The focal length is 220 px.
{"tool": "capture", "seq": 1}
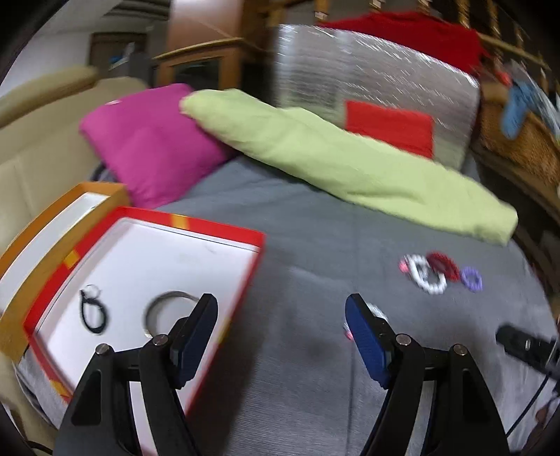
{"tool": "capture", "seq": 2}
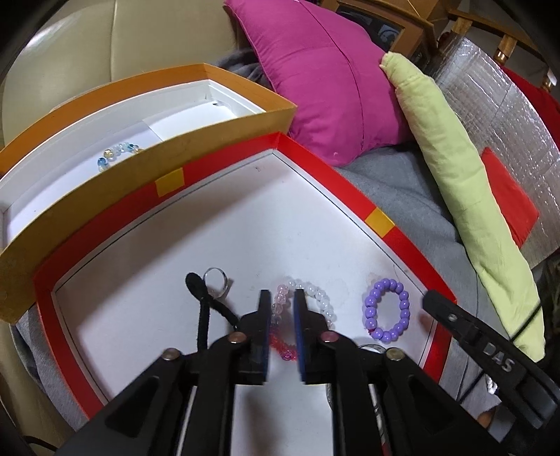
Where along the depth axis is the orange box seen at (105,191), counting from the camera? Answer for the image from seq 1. 31.0cm
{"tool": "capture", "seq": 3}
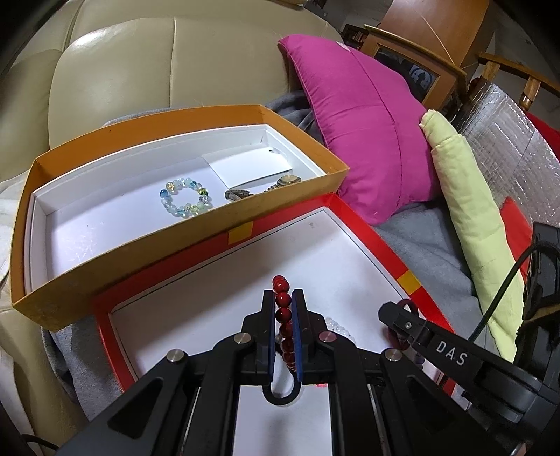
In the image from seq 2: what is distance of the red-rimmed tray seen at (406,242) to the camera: 18.0cm
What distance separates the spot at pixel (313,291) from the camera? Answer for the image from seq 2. 15.3cm
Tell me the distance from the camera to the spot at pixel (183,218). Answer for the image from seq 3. 19.6cm
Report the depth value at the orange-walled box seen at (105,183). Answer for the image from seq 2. 9.9cm
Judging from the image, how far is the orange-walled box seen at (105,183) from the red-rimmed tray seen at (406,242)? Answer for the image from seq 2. 24.8cm
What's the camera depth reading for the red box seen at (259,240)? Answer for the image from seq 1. 25.2cm
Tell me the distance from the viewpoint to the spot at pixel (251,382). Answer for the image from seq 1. 14.7cm
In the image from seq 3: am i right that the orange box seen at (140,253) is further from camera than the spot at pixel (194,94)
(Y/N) N
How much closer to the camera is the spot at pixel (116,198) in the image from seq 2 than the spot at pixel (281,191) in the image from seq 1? 29.3cm
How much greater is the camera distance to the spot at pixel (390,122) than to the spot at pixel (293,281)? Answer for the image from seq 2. 13.3cm
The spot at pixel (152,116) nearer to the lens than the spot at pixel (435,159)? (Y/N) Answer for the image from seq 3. Y
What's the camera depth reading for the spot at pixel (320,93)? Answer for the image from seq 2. 22.5cm
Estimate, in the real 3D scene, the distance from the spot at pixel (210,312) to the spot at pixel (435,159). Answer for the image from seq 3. 40.9cm
